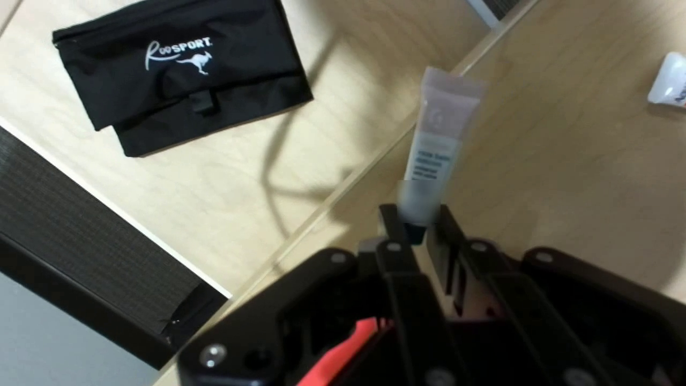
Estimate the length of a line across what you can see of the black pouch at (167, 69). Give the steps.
True span ~ 16.2 cm
Endpoints: (80, 97), (289, 32)
Span in pixels = sqrt((289 - 80)**2 + (97 - 32)**2) = 219 px
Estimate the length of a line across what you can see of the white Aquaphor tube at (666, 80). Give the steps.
True span ~ 2.8 cm
Endpoints: (666, 55), (666, 104)
Span in pixels = 104 - 55 = 49 px
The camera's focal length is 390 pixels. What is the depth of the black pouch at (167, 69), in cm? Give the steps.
Depth = focal length * true span / span in pixels = 390 * 16.2 / 219 = 28.8 cm
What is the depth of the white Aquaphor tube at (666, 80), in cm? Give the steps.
Depth = focal length * true span / span in pixels = 390 * 2.8 / 49 = 22.3 cm
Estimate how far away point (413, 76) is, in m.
0.310
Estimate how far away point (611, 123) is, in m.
0.245
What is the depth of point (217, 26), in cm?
28.1
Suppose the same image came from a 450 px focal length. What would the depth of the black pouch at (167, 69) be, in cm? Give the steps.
Depth = focal length * true span / span in pixels = 450 * 16.2 / 219 = 33.3 cm
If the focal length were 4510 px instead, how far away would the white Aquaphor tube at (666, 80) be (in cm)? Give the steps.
Depth = focal length * true span / span in pixels = 4510 * 2.8 / 49 = 257.7 cm
